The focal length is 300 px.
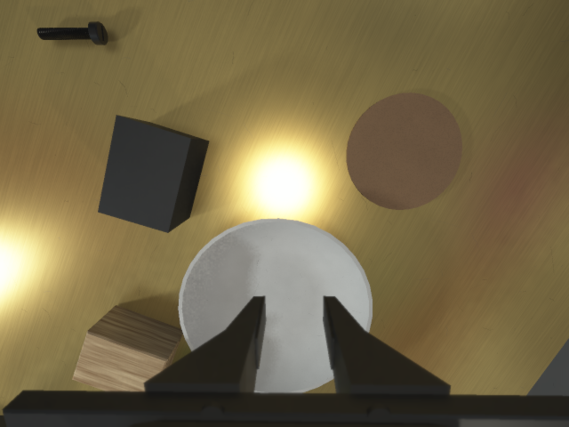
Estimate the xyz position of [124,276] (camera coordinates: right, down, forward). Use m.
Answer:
(-0.145, 0.056, 0.270)

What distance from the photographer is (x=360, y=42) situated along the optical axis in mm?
230

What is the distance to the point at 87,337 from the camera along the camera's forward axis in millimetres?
234

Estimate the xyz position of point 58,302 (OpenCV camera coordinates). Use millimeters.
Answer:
(-208, 81, 275)

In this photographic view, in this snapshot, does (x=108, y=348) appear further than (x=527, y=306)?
No

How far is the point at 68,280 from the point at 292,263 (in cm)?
20.2

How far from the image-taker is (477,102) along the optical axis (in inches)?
9.42

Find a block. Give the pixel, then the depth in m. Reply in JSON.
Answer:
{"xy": [151, 174], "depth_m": 0.202}

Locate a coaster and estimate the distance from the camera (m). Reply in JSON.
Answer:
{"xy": [404, 151], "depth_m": 0.243}

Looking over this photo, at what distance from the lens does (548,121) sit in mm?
242

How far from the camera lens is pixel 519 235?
261 millimetres

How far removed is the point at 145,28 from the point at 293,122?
0.13 meters

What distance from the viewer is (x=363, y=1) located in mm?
225

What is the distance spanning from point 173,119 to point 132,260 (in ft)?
0.42

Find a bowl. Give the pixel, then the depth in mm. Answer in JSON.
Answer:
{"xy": [289, 289], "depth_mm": 268}

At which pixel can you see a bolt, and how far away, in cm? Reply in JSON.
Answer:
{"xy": [76, 33], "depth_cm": 22.0}

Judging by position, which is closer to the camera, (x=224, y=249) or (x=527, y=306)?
(x=224, y=249)

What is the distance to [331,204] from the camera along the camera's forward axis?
10.08 inches

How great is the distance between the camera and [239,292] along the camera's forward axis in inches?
10.57

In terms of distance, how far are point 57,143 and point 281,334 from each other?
0.25m

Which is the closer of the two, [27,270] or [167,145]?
[167,145]
